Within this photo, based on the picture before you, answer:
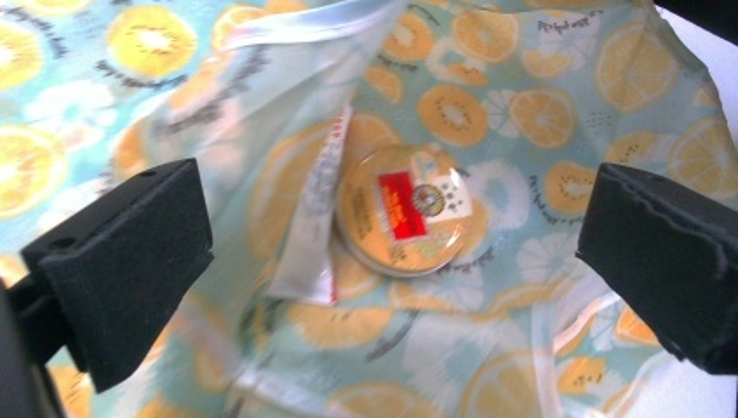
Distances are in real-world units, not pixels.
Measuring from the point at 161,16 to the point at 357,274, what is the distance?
0.20 m

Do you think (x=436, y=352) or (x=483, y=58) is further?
(x=483, y=58)

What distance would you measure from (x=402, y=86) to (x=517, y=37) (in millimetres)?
110

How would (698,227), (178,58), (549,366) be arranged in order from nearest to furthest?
(698,227) → (549,366) → (178,58)

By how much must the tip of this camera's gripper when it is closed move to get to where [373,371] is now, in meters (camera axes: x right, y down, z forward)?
(-0.003, 0.066, 0.034)

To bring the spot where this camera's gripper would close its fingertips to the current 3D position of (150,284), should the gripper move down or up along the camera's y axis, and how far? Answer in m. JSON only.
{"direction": "down", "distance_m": 0.018}

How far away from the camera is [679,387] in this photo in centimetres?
20.6

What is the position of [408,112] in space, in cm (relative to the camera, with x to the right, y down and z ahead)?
(2.5, -6.2, 24.3)

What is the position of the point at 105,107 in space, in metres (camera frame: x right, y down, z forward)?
(-0.144, -0.056, 0.205)

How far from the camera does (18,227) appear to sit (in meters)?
0.17

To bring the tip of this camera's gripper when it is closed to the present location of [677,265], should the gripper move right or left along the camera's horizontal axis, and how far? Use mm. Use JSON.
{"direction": "right", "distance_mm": 49}

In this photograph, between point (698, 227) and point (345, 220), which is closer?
point (698, 227)

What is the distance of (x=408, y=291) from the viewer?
197 millimetres

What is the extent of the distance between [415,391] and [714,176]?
22.2cm

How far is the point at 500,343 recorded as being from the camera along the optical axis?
13.9cm

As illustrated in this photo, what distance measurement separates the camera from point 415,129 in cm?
23.9

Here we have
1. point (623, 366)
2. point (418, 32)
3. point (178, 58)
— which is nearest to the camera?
point (623, 366)

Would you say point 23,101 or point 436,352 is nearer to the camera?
point 436,352

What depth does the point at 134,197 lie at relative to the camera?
0.221ft

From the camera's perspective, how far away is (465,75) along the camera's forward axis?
0.27 metres

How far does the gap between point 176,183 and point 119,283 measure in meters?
0.02

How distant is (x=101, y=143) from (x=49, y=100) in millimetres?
37

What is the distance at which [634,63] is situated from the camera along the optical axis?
0.23 m

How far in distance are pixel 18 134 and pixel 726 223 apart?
27.2 cm

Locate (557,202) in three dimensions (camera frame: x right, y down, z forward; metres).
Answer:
(0.118, -0.004, 0.236)

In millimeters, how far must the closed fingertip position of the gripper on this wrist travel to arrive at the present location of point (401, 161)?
97

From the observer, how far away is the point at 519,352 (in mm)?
137
